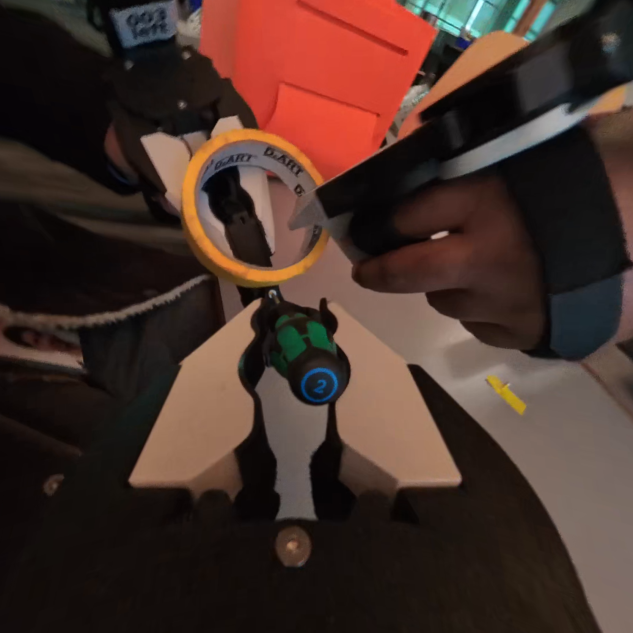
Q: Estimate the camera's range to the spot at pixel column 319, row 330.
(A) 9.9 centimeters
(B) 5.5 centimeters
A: A
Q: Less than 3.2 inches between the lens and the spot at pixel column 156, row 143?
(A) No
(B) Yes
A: A
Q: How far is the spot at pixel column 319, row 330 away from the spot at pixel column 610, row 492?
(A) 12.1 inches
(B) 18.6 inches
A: B
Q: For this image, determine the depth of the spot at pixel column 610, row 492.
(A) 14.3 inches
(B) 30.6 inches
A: A
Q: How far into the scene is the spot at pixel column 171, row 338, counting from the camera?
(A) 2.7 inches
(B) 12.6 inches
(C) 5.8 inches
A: B
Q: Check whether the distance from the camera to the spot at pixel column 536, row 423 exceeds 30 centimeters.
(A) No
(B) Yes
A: B
